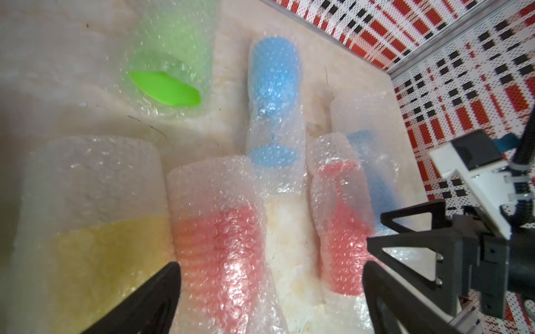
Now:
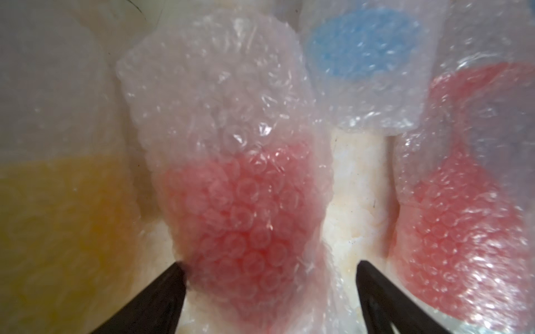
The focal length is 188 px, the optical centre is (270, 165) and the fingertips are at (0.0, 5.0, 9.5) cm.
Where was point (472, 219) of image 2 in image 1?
[348, 235]
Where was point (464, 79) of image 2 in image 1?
[330, 168]
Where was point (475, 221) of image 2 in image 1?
[349, 236]
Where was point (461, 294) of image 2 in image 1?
[352, 279]
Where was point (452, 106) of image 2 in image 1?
[329, 179]
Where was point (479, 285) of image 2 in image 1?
[358, 270]
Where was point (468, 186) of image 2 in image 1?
[343, 218]
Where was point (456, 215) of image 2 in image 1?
[341, 235]
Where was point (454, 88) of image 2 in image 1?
[327, 171]
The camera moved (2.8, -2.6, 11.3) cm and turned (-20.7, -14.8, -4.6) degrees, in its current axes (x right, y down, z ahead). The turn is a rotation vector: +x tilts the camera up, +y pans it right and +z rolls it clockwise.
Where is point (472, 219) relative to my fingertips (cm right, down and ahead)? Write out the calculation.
In image 1: (348, 235)
Lens distortion: small
With the camera's turn undone = (348, 235) rotated by (20.7, 14.8, 4.6) degrees = (401, 177)
Shift in x = 401 - 472 = -71 px
Pixels from centre = 401 - 270 = 131 px
Depth = (focal length * move right - pixels from centre * move ahead) / shift = (188 * 2.8 - 131 * 11.3) / (-71) = (526.4 - 1480.3) / (-71) = -953.9 / (-71) = 13.4 cm
Right of the camera ~ 14.5 cm
Down from the camera ~ 3.7 cm
From the fingertips = (right, down, depth) - fingertips = (14.5, 3.7, 13.4) - (0.0, 5.0, 9.5) = (14.5, -1.3, 3.9) cm
Is that point where the fingertips would close? no
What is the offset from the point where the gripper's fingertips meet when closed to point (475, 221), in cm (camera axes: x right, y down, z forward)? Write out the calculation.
In image 1: (349, 236)
Lens distortion: small
With the camera's turn undone = (349, 236) rotated by (20.7, 14.8, 4.6) degrees = (401, 178)
Shift in x = 401 - 475 = -74 px
Pixels from centre = 401 - 270 = 131 px
Depth = (focal length * move right - pixels from centre * move ahead) / shift = (188 * 2.8 - 131 * 11.3) / (-74) = (526.4 - 1480.3) / (-74) = -953.9 / (-74) = 12.9 cm
Right of the camera ~ 14.2 cm
Down from the camera ~ 3.7 cm
From the fingertips = (right, down, depth) - fingertips = (14.2, 3.7, 12.9) - (0.0, 5.0, 9.5) = (14.2, -1.3, 3.4) cm
Is that point where the fingertips would close? no
